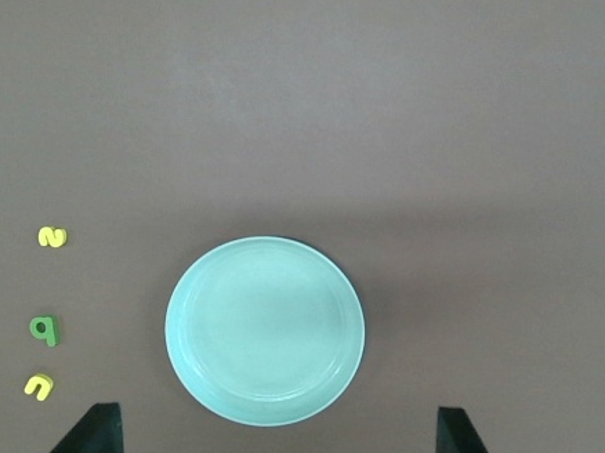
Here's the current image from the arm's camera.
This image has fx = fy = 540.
the blue plate @ column 265, row 323 distance (gripper tips) (inches) = 15.4
